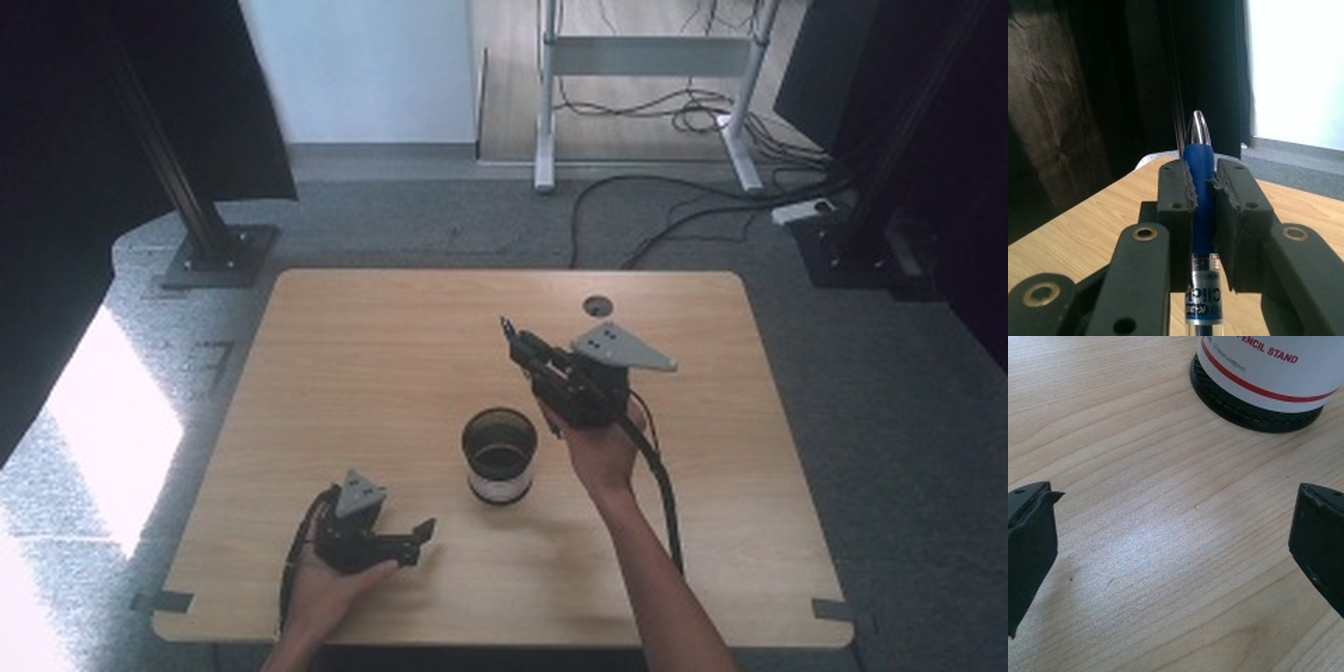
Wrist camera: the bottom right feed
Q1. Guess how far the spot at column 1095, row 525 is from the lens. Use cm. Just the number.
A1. 12.5

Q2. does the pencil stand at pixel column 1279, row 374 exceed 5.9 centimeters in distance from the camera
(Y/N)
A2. Y

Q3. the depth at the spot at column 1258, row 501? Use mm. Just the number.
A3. 147

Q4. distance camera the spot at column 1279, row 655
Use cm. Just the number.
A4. 11.3

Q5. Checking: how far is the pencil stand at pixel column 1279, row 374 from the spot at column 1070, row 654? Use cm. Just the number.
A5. 14.4

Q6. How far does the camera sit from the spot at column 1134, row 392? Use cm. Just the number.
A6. 16.9

